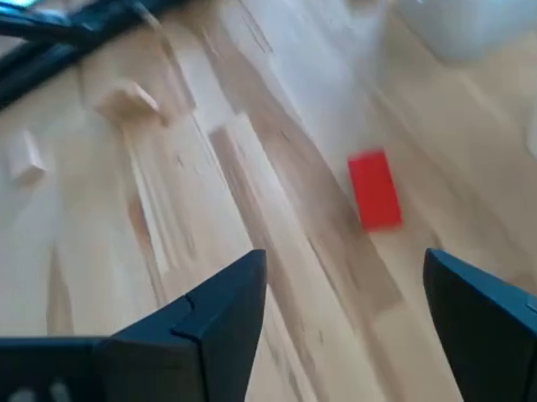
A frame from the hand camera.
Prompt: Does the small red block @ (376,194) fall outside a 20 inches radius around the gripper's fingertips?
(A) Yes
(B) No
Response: B

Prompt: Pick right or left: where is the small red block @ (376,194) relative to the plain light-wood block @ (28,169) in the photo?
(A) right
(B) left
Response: A

